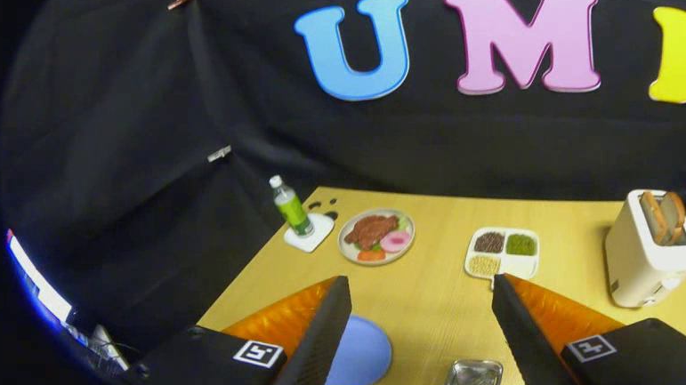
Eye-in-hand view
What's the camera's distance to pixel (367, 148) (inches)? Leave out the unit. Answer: 34.7
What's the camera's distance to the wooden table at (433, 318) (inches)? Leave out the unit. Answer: 19.3
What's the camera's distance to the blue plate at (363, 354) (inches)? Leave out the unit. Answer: 18.3
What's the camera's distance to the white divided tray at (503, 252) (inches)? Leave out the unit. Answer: 21.6
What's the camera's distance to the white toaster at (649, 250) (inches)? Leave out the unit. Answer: 9.8
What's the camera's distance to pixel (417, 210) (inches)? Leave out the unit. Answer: 32.3
